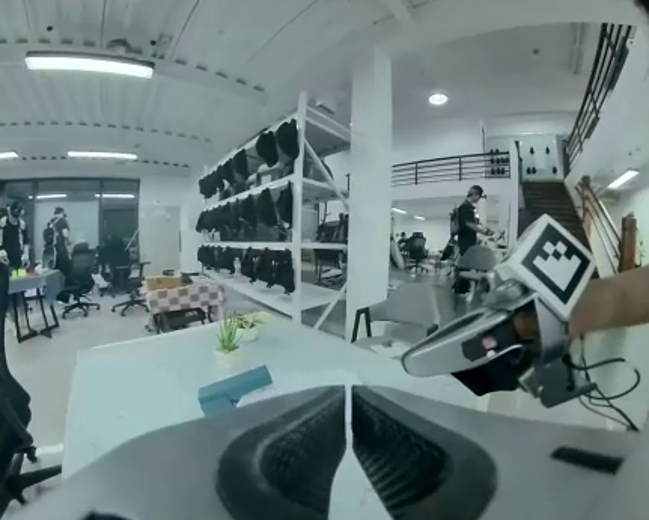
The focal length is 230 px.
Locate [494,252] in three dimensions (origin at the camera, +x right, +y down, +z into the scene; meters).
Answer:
(1.926, -0.104, 2.179)

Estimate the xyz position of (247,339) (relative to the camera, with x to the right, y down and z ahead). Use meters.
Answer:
(-0.216, 0.220, 0.598)

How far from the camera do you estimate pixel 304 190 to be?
1.67 metres

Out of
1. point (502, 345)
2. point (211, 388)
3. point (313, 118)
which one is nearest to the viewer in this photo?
point (502, 345)

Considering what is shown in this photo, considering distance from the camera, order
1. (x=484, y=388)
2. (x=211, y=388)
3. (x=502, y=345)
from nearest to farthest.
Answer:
(x=502, y=345) < (x=484, y=388) < (x=211, y=388)

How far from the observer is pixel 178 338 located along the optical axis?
23.68 inches

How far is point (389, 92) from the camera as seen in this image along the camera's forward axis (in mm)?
1592

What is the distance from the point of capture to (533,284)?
0.443 ft

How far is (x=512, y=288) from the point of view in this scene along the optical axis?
0.16 m

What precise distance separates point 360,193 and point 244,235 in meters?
1.24

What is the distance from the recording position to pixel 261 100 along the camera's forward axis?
8.271 feet

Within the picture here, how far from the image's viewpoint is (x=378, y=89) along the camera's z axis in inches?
58.98

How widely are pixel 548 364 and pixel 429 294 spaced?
52.12 inches

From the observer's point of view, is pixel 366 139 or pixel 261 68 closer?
pixel 366 139

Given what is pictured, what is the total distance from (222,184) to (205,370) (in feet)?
7.30

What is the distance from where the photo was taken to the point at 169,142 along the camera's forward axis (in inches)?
139.90

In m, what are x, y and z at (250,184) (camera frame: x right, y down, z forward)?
(-0.724, -0.736, 2.136)

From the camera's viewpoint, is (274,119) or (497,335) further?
(274,119)

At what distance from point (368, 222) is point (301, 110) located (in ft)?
2.89

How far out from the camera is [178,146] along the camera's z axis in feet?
12.39

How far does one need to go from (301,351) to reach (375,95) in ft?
5.86

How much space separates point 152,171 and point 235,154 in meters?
3.72

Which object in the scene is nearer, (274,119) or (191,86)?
(191,86)
